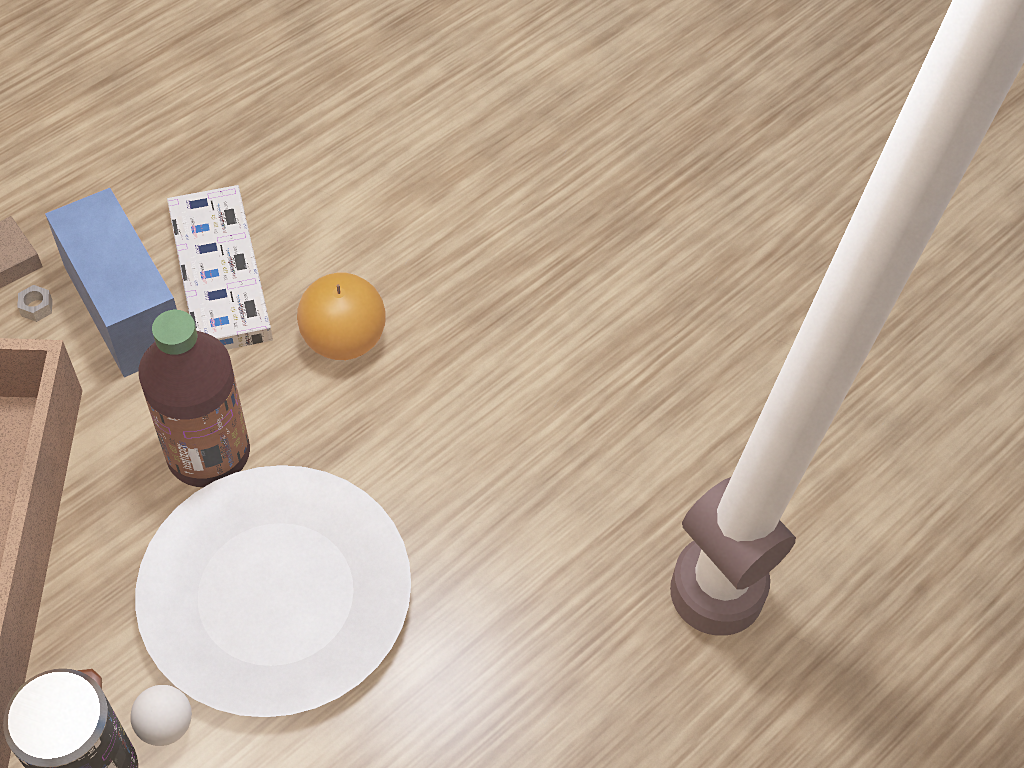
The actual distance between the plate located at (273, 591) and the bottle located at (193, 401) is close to 163mm.
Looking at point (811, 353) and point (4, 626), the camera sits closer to point (811, 353).
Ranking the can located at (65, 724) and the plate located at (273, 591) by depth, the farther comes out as the plate.
